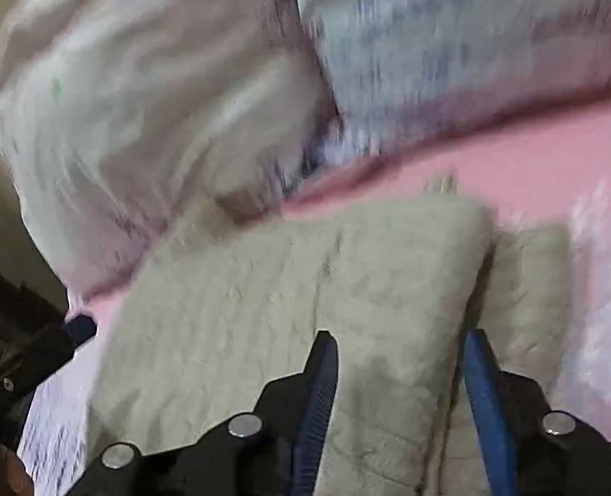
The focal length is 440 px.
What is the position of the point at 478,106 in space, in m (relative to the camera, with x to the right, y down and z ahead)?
(0.087, -0.074, 0.203)

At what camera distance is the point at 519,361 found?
133mm

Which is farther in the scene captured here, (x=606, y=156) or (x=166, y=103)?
(x=166, y=103)

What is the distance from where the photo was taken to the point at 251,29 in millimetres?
262

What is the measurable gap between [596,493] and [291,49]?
29.0cm

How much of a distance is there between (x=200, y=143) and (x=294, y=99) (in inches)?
2.99

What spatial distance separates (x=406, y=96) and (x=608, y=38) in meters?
0.113

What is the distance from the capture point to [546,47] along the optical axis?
0.162 m

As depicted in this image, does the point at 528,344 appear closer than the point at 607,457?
No

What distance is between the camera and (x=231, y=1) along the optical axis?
25.0 centimetres

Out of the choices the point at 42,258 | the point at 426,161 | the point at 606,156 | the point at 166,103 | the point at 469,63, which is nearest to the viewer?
the point at 606,156

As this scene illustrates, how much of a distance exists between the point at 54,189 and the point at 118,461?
1.269 ft

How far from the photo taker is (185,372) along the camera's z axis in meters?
0.222

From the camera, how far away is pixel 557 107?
189 mm

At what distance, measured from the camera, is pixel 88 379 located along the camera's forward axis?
1.480 ft

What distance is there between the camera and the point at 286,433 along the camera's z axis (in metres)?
0.086

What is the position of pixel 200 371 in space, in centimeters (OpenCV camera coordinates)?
(-5.6, 6.2, 21.4)
